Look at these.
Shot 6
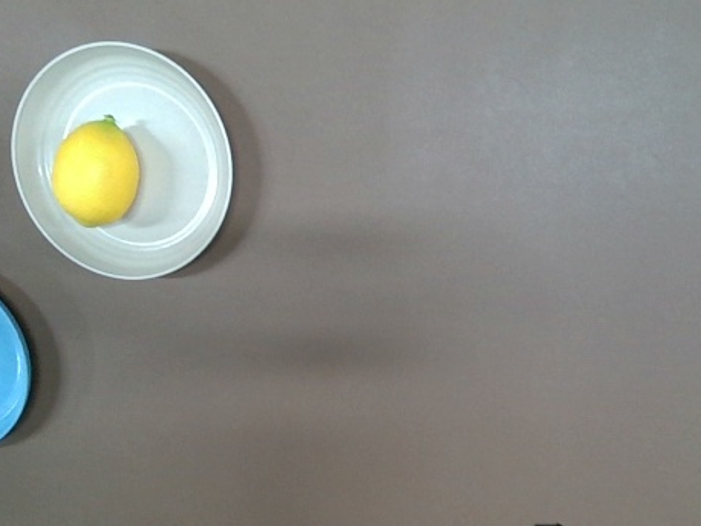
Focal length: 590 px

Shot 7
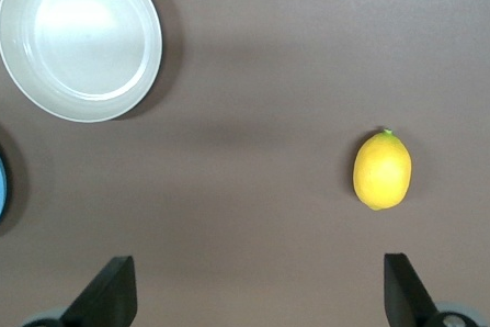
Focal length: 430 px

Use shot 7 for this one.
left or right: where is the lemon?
right
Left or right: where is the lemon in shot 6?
left
